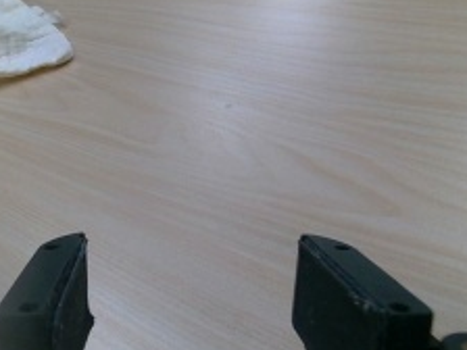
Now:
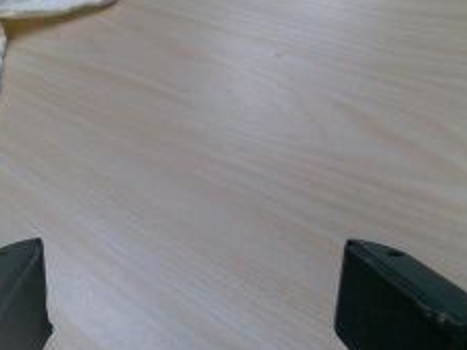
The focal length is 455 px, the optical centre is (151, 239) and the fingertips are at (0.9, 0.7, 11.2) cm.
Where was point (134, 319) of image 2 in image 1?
out of view
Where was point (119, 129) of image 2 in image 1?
[83, 178]
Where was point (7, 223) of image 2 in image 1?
out of view
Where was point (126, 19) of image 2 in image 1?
[84, 76]
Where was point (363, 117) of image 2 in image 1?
[305, 159]
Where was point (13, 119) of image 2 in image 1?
out of view
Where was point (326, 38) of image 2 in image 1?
[269, 88]
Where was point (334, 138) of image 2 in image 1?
[280, 179]
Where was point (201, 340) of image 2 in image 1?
out of view
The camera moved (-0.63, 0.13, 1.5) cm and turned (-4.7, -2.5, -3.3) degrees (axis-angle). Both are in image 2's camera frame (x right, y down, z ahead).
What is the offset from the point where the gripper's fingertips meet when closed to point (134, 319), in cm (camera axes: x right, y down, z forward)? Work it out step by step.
Same point in image 1: out of view, so can't triangulate
Estimated depth ≈ 15.6 cm
Right of the camera = (x - centre x) · depth / focal length = (134 - 151) · 15.6 / 455 = -0.6 cm
Down from the camera = (y - centre y) · depth / focal length = (319 - 239) · 15.6 / 455 = 2.7 cm
Offset = (right, down, depth) - fingertips = (-0.6, 2.7, 15.6) - (0.9, 0.7, 11.2) = (-1.5, 2.0, 4.4) cm
Would the fingertips close on that exact spot? no
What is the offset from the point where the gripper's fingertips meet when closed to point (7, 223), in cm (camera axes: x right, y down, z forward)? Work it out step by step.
Same point in image 1: out of view, so can't triangulate
Estimated depth ≈ 19.5 cm
Right of the camera = (x - centre x) · depth / focal length = (7 - 151) · 19.5 / 455 = -6.2 cm
Down from the camera = (y - centre y) · depth / focal length = (223 - 239) · 19.5 / 455 = -0.7 cm
Offset = (right, down, depth) - fingertips = (-6.2, -0.7, 19.5) - (0.9, 0.7, 11.2) = (-7.1, -1.4, 8.3) cm
Would the fingertips close on that exact spot? no
